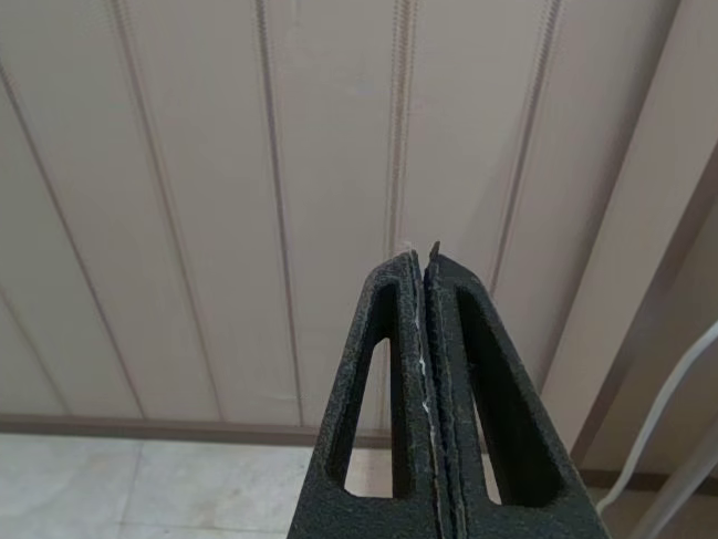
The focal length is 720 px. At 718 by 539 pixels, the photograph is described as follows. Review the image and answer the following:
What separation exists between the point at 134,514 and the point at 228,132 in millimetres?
697

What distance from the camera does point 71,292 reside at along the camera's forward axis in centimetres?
98.5

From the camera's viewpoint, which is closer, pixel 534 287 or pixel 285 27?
pixel 285 27

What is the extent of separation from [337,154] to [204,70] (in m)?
0.158

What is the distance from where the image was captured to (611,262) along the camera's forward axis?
70.9 cm

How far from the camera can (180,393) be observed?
3.755 feet

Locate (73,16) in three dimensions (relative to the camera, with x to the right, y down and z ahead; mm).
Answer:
(-266, -235, 675)

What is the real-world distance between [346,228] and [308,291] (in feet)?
0.424

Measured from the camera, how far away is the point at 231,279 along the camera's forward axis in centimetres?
92.9

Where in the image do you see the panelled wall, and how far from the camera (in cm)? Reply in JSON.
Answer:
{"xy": [179, 116], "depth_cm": 74.8}

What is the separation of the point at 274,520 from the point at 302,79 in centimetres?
71.0

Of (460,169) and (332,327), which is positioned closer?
(460,169)

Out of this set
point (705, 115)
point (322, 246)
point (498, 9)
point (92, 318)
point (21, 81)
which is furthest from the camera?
point (92, 318)

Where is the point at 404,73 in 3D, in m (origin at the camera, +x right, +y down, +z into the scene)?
(0.042, -0.184, 0.683)

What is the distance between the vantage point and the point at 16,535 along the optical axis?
113.3 centimetres

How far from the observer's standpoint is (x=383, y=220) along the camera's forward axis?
824 mm

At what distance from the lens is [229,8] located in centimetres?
65.3

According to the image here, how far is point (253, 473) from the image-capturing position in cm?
116.7
